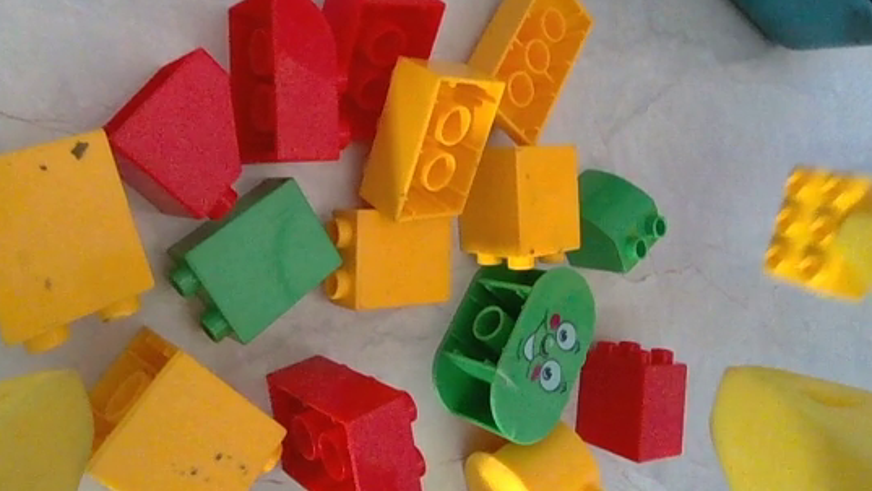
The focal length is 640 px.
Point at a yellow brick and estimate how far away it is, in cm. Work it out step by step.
Pixel: (44, 220)
Edges: (22, 150), (78, 318)
Span in the image = √((78 - 22)² + (318 - 150)²) = 177 px
True span ≈ 3.8 cm
Depth = focal length · true span / span in the image = 640 · 3.8 / 177 = 13.7 cm
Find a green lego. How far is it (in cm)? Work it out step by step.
Pixel: (254, 260)
Edges: (204, 298), (318, 217)
Span in the image = √((318 - 204)² + (298 - 217)²) = 140 px
True span ≈ 3.9 cm
Depth = focal length · true span / span in the image = 640 · 3.9 / 140 = 17.8 cm
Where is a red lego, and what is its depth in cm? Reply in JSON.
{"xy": [348, 447], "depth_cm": 15.8}
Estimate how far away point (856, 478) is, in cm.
6.6
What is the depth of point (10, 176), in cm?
13.1
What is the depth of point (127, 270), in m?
0.14
